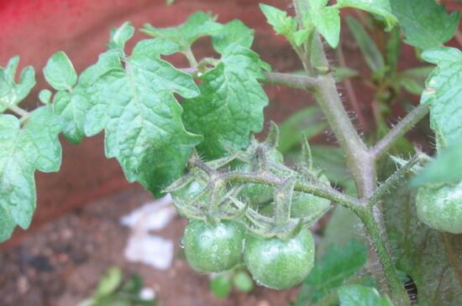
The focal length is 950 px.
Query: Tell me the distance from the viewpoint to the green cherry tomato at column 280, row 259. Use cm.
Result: 31.1cm
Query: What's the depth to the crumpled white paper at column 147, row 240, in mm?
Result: 626mm
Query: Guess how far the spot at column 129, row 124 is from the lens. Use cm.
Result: 33.4cm
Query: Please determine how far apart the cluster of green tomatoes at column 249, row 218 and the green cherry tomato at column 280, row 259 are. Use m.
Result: 0.018m
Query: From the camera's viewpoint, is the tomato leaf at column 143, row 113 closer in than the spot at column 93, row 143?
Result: Yes
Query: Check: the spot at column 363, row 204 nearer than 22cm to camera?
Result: No
